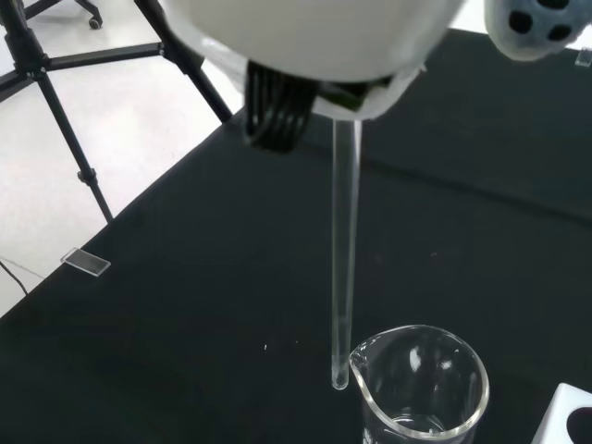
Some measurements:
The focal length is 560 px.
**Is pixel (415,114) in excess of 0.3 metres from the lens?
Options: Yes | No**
Yes

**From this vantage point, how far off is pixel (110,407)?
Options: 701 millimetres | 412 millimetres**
412 millimetres

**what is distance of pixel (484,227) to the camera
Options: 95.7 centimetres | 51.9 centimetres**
51.9 centimetres

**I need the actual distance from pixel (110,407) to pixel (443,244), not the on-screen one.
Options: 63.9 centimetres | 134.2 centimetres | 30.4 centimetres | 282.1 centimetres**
30.4 centimetres

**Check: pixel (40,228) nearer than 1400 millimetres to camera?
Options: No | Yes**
No

